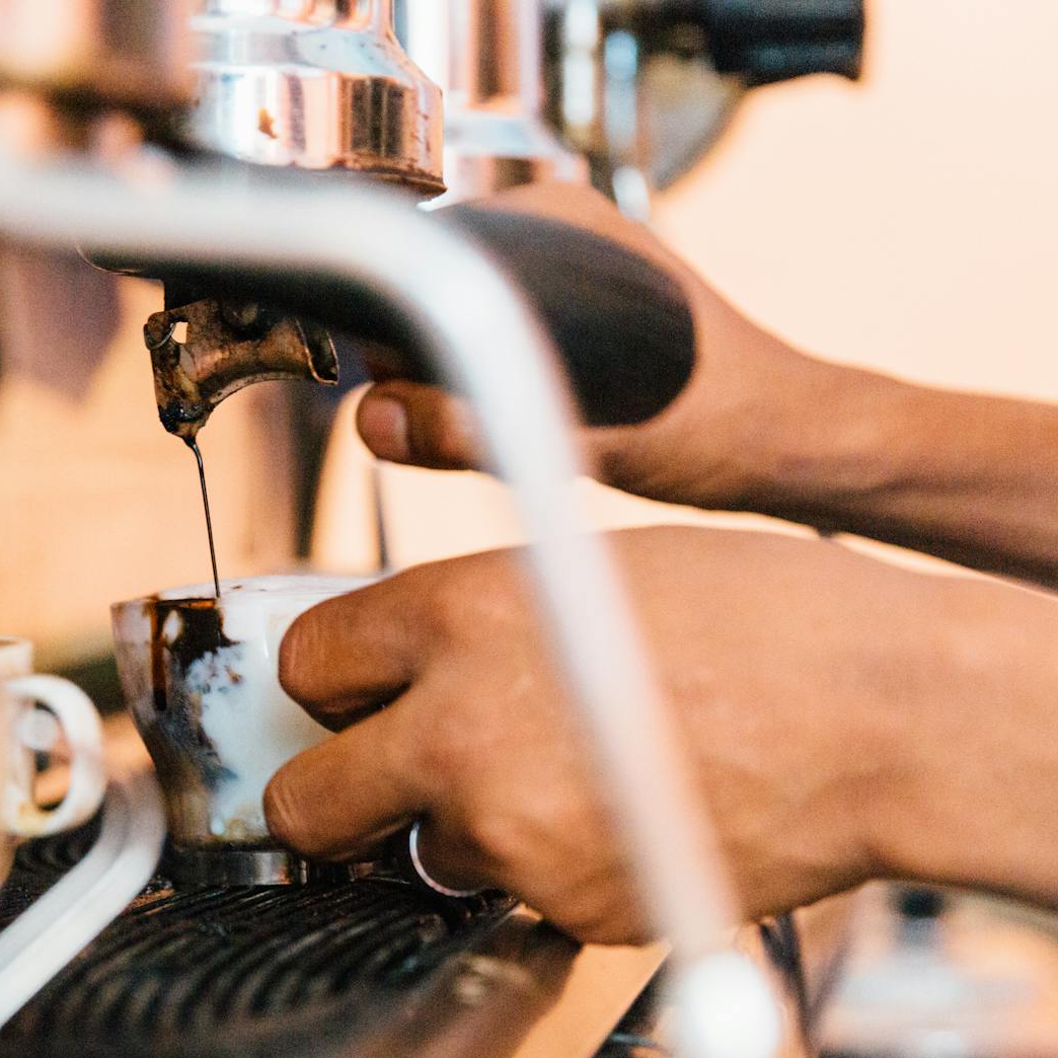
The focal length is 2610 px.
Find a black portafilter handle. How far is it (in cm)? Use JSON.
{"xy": [560, 289], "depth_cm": 48.3}
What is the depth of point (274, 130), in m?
0.538
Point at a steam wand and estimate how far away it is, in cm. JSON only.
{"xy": [527, 458], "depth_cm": 34.4}
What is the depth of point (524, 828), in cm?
57.3
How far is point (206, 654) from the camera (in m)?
0.627
